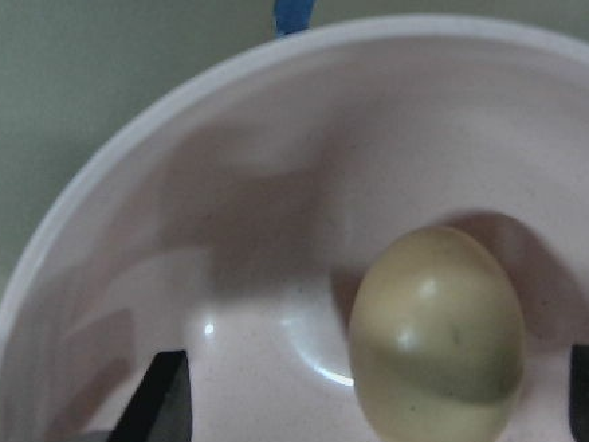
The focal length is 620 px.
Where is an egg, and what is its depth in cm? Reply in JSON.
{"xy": [435, 335], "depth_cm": 13.5}
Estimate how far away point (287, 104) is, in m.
0.138
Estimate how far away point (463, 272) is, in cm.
14.0
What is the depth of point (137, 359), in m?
0.146
